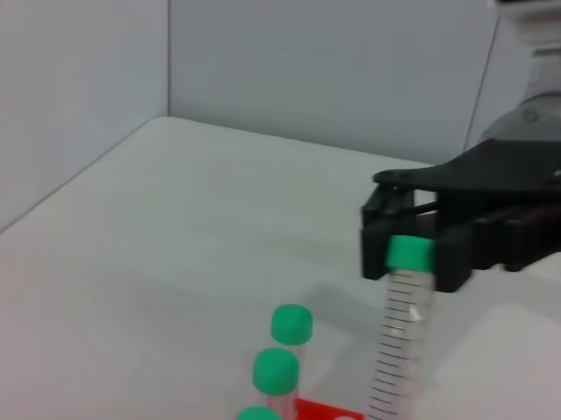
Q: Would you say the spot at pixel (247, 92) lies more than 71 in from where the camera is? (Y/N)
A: N
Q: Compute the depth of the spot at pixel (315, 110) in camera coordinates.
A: 32.1 in
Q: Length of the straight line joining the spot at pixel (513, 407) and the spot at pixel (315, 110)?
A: 18.3 in
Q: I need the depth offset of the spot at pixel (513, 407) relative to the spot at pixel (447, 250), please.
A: 7.2 in
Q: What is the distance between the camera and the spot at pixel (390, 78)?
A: 30.6 in
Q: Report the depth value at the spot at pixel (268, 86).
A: 32.0 in
